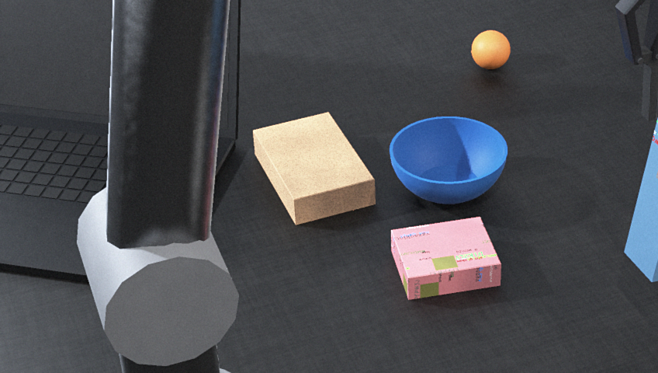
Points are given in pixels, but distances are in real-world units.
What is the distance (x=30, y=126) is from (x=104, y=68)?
0.339ft

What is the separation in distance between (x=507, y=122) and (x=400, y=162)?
15.5 centimetres

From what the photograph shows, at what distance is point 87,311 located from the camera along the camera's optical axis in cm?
122.6

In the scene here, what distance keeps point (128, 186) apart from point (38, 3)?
23.03 inches

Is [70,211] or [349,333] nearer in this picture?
[349,333]

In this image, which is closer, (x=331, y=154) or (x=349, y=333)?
(x=349, y=333)

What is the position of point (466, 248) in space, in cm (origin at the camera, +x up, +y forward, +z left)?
(-5.6, 123.2, -12.4)

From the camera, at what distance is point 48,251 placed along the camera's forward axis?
128.0cm

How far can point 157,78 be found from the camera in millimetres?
855

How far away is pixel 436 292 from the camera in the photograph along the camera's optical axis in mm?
1219

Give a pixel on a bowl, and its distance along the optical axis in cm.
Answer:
[448,158], 137.4 cm

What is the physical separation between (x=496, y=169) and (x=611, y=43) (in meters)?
0.345

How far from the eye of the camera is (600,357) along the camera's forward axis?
114.9cm

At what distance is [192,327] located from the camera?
95.4 centimetres

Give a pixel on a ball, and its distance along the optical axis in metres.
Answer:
(490, 50), 1.497 metres

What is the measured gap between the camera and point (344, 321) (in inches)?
47.24

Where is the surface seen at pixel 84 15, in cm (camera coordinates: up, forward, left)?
(17.8, 142.1, 25.4)

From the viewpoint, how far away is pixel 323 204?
1311mm

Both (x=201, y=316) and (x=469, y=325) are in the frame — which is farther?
(x=469, y=325)
